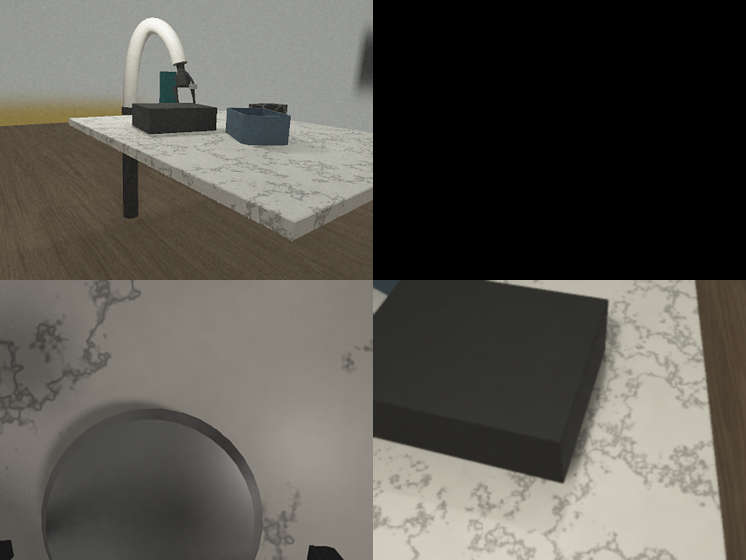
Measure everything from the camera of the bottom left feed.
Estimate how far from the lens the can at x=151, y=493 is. 9.9 cm
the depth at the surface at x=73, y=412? 13.5 cm
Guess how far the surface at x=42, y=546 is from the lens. 13.7 cm
